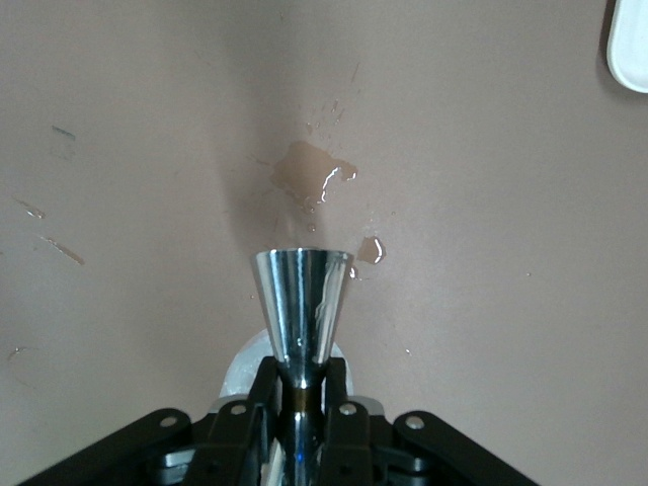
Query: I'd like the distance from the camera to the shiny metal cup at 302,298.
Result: ~0.141 m.
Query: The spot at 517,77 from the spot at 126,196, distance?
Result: ~0.331 m.
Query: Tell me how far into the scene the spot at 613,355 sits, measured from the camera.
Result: ~0.371 m.
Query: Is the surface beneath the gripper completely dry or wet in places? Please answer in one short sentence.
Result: The surface is wet in places.
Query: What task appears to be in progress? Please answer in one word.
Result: Pouring
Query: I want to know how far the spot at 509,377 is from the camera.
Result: ~0.388 m.
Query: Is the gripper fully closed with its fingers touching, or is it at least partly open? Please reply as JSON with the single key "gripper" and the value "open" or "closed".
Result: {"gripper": "open"}
